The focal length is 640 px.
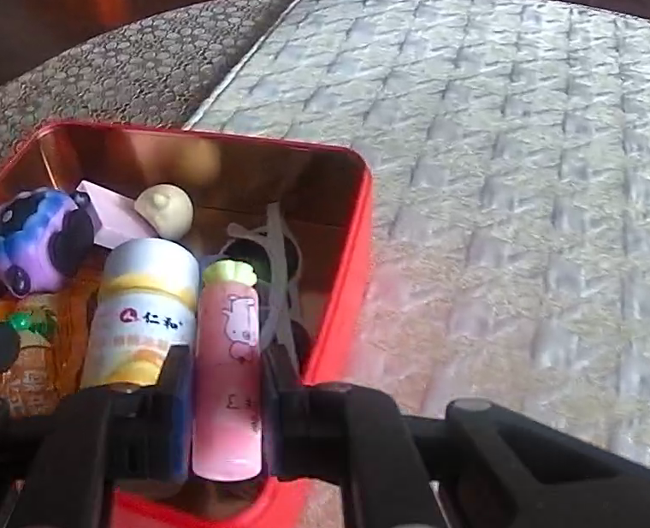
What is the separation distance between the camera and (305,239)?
32.8 centimetres

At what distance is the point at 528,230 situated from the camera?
341 millimetres

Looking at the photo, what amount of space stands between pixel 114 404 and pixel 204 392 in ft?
0.125

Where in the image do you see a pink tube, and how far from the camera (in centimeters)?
(231, 372), 13.2 centimeters

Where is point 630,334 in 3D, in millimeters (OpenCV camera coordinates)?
(153, 37, 291)

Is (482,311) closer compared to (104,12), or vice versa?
(482,311)

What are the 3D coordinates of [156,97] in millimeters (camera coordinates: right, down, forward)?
(-125, -125, 454)

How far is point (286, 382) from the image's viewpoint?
11.1 cm

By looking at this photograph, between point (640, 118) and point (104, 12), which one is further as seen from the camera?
point (104, 12)

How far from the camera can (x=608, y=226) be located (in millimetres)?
340

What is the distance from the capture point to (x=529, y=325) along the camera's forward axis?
0.979 feet

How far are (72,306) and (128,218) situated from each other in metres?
0.062

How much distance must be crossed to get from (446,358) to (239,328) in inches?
6.64

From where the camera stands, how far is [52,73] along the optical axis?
1.608 ft

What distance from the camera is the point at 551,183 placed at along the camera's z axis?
0.366m

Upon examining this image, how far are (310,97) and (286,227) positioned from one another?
150 millimetres

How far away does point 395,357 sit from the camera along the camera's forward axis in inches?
11.45

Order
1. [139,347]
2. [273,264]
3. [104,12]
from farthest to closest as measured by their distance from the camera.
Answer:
[104,12]
[273,264]
[139,347]
